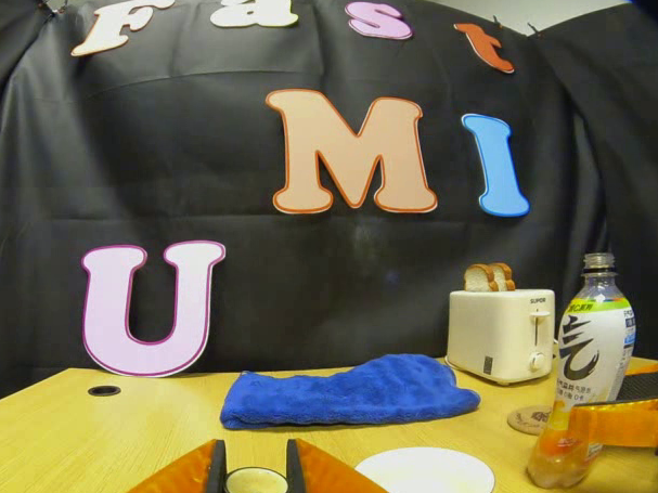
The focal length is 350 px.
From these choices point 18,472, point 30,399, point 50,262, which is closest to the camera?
point 18,472

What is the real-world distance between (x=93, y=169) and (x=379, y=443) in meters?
0.982

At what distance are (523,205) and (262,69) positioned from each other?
34.36 inches

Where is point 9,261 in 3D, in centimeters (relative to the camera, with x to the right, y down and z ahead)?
(-85.3, 1.5, 64.3)

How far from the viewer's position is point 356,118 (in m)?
0.860

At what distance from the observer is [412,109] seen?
895mm

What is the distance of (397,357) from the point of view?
1.984 ft

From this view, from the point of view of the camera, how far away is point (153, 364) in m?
0.647

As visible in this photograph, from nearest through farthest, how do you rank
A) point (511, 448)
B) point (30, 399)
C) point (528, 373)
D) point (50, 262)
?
point (511, 448), point (30, 399), point (528, 373), point (50, 262)

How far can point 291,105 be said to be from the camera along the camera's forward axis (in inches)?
32.40

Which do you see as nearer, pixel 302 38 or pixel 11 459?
pixel 11 459

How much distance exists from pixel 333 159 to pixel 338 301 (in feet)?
1.283

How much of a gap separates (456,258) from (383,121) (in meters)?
0.450

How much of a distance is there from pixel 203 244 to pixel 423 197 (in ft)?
1.868

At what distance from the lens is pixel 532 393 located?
49.2 centimetres

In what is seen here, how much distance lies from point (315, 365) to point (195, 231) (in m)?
0.475

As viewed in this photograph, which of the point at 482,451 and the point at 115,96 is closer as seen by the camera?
the point at 482,451

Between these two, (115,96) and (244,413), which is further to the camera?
(115,96)

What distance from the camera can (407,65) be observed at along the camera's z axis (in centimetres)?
94.0

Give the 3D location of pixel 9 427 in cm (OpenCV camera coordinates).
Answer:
(-39.8, 25.5, 23.8)

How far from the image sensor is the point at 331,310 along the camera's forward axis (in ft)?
2.694

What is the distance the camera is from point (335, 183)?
2.738 ft

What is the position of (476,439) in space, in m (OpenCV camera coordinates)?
(0.198, 0.256, 0.341)
